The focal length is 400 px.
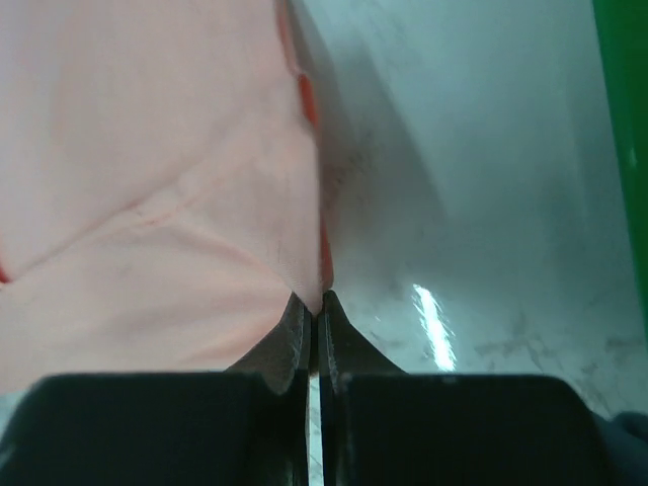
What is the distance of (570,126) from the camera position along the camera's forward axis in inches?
4.85

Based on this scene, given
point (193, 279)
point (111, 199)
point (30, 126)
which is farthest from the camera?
point (30, 126)

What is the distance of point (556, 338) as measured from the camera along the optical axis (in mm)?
140

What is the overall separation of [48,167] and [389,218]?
0.27 m

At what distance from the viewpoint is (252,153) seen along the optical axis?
0.19 metres

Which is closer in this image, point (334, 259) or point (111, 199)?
point (334, 259)

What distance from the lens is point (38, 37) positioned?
0.26 meters

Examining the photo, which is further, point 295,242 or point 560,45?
point 295,242

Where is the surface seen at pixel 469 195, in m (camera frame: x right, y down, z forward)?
(0.054, -0.018, 0.144)

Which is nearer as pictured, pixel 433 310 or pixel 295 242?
pixel 433 310

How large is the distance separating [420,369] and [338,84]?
12.5 cm

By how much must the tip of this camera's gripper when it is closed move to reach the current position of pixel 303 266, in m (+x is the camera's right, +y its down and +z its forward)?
(-0.007, -0.010, 0.033)

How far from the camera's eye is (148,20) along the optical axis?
0.667ft

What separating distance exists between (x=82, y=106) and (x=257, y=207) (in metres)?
0.15

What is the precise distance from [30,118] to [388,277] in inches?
11.65

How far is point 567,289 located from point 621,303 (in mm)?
15

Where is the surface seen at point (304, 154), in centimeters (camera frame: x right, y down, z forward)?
(-0.8, -4.0, 17.5)

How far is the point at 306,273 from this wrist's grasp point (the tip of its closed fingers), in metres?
0.03

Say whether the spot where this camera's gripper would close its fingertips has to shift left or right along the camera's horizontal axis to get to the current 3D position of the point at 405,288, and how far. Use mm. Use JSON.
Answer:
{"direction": "right", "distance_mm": 37}

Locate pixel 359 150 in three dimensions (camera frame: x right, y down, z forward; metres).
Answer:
(0.015, -0.038, 0.163)

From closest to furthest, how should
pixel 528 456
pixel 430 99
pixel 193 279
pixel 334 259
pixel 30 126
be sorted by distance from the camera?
pixel 528 456
pixel 430 99
pixel 334 259
pixel 193 279
pixel 30 126

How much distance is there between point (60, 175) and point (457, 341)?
0.945 ft

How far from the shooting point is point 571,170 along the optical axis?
0.413 ft

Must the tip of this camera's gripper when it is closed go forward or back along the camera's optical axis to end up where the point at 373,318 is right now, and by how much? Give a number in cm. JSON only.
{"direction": "forward", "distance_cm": 3.0}

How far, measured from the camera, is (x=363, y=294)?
0.18 m

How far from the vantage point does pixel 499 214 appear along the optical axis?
140mm

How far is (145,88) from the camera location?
0.709ft
